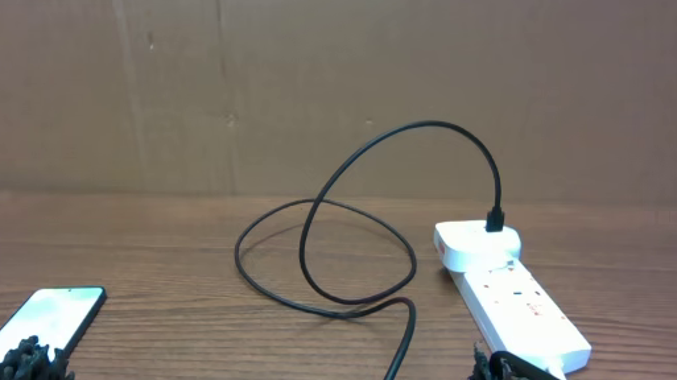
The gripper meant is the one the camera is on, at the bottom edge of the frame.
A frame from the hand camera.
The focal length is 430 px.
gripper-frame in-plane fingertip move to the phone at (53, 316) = left: 20.8 centimetres, down: 17.7 centimetres
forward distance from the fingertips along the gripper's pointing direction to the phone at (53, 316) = 24.5 centimetres
